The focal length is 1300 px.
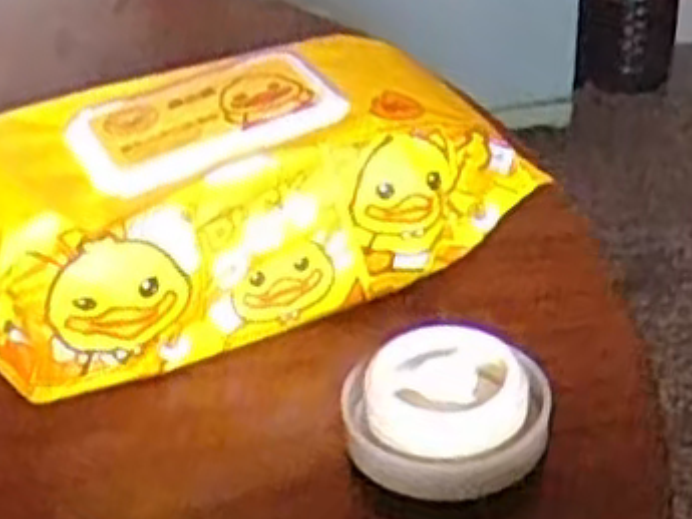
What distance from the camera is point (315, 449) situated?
1.615ft

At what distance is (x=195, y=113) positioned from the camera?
1.603 ft

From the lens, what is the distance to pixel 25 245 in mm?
445

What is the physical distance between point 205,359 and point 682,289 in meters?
1.389

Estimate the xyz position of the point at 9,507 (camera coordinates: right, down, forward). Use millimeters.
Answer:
(-109, 81, 436)

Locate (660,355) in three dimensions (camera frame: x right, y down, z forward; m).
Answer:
(0.397, 0.121, 1.614)

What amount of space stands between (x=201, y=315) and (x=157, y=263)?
0.029 metres

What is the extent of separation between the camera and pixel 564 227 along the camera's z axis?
54.3 centimetres

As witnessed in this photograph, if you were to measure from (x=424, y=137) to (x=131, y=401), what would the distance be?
143 mm

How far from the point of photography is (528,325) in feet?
1.699

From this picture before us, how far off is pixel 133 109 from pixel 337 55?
86 mm

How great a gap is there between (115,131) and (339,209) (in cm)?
8.7

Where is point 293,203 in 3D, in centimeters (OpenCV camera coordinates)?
(-1.8, -2.0, 46.9)

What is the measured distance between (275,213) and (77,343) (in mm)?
82

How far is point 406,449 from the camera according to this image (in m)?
0.401

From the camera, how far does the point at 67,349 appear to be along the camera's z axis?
0.457 metres

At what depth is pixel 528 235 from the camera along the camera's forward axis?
536 mm

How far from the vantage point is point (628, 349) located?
1.718 feet
